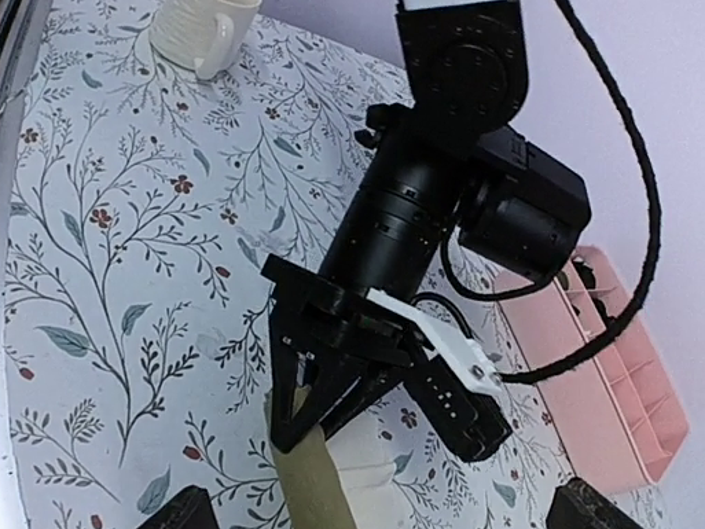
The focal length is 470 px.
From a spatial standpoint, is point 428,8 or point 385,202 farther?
point 385,202

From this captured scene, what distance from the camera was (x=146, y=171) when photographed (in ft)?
1.095

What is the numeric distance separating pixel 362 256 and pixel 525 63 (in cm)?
12.7

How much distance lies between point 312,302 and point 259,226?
0.166 meters

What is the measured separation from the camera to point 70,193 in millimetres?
283

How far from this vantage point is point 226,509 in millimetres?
234

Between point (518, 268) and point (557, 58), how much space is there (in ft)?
1.998

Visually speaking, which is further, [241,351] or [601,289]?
[601,289]

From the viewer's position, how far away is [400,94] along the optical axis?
0.706m

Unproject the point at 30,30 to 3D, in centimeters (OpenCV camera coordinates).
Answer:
(-30.5, -21.9, 33.2)

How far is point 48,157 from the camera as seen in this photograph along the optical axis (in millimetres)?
285

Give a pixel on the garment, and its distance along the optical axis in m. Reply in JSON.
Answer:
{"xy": [318, 502], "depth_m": 0.237}

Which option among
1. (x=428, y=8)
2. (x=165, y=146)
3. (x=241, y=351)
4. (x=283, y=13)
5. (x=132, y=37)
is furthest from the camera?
(x=283, y=13)

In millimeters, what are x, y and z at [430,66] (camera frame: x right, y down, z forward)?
(35, -91, 199)

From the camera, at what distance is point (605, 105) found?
24.70 inches

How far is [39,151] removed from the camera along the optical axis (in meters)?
0.282

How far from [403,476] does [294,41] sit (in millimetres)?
558

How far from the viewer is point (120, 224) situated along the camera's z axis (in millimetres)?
296
